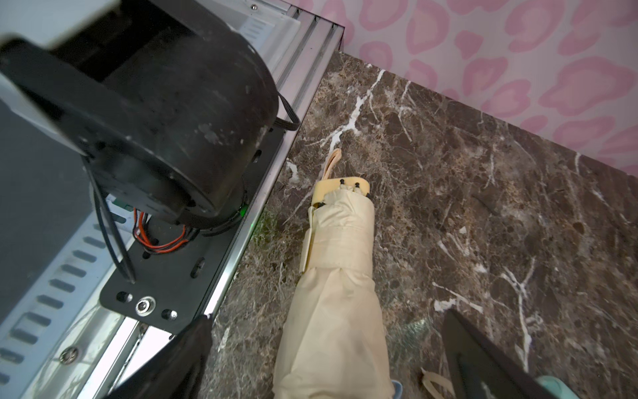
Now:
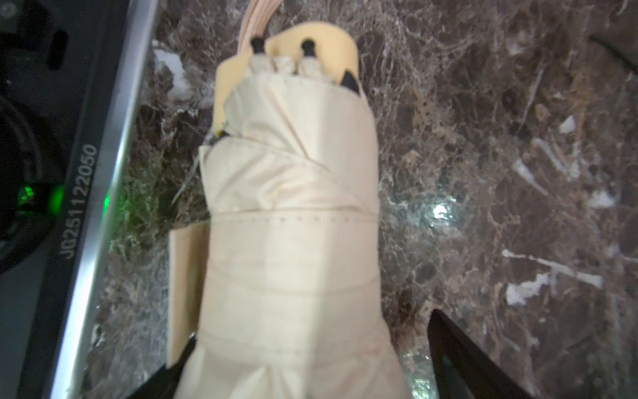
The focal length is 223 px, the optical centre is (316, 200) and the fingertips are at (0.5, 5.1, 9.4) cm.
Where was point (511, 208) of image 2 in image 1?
[437, 262]
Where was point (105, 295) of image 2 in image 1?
[244, 259]
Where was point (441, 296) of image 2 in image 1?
[402, 297]
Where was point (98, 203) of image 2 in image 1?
[251, 216]
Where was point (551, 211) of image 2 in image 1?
[456, 268]
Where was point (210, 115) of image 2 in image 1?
[306, 192]
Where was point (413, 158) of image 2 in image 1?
[391, 229]
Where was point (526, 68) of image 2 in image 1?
[443, 202]
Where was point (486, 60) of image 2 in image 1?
[425, 194]
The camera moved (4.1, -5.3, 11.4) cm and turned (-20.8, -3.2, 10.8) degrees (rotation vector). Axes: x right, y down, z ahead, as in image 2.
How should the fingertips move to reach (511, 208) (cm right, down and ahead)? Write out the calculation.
In image 1: (437, 262)
Lens distortion: small
Corrected for the turn = (437, 262) rotated by (20.8, 3.2, -10.8) degrees = (454, 155)
Shift in x = 454 - 511 = -57 px
Pixels from centre = 454 - 316 = 138 px
Depth = (focal length × move right - pixels from centre × move ahead) / shift = (223 × 4.1 - 138 × 11.4) / (-57) = (914.3 - 1573.2) / (-57) = -658.9 / (-57) = 11.6 cm
Right of the camera = (x - centre x) × depth / focal length = (511 - 316) × 11.6 / 223 = 10.1 cm
Down from the camera = (y - centre y) × depth / focal length = (208 - 200) × 11.6 / 223 = 0.4 cm
From the fingertips = (right, down, depth) - fingertips = (10.1, 0.4, 11.6) - (0.5, 5.1, 9.4) = (9.6, -4.7, 2.2) cm
Between the fingers? no
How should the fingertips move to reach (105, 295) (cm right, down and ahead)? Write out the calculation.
In image 1: (244, 259)
Lens distortion: small
Corrected for the turn = (244, 259) rotated by (20.8, 3.2, -10.8) degrees = (264, 187)
Shift in x = 264 - 105 = 159 px
Pixels from centre = 264 - 316 = -52 px
Depth = (focal length × move right - pixels from centre × move ahead) / shift = (223 × 4.1 - (-52) × 11.4) / 159 = (914.3 - (-592.8)) / 159 = 1507.1 / 159 = 9.5 cm
Right of the camera ≈ -9.0 cm
Down from the camera ≈ 3.8 cm
From the fingertips = (right, down, depth) - fingertips = (-9.0, 3.8, 9.5) - (0.5, 5.1, 9.4) = (-9.5, -1.3, 0.1) cm
Between the fingers? no
